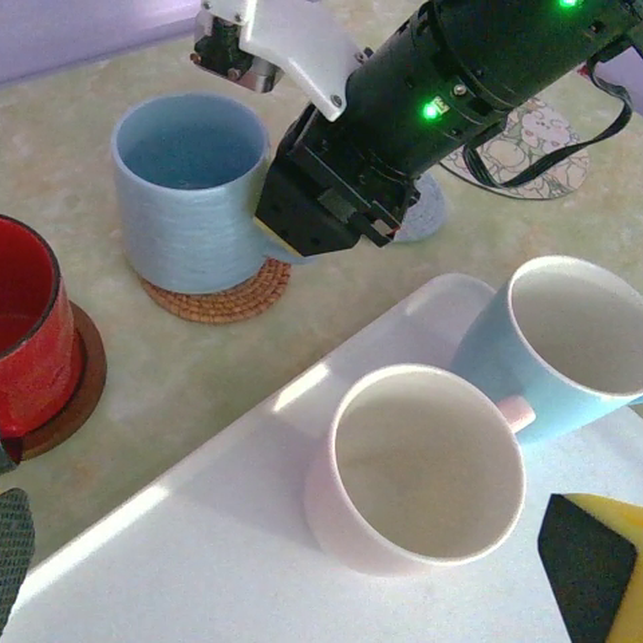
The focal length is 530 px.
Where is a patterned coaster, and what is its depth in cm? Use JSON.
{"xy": [532, 141], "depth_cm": 51.3}
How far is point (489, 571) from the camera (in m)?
0.29
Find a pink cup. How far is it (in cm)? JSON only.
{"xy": [425, 462], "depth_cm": 26.7}
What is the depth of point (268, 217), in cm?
28.4
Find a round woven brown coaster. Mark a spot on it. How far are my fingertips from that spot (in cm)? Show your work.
Where the fingertips would meet: pixel (283, 485), depth ≈ 9.5 cm
Round woven brown coaster: pixel (231, 299), depth ≈ 35.3 cm
Forward = object depth - fingertip depth = 35.3 - 9.5 = 25.8 cm
Right of the fingertips ≈ -3.2 cm
Down from the fingertips ≈ -4.4 cm
Straight-line distance = sqrt(forward^2 + right^2 + down^2) = sqrt(25.8^2 + (-3.2)^2 + (-4.4)^2) = 26.4 cm
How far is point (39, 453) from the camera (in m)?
0.28
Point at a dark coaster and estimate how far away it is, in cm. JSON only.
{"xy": [82, 390], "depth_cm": 29.8}
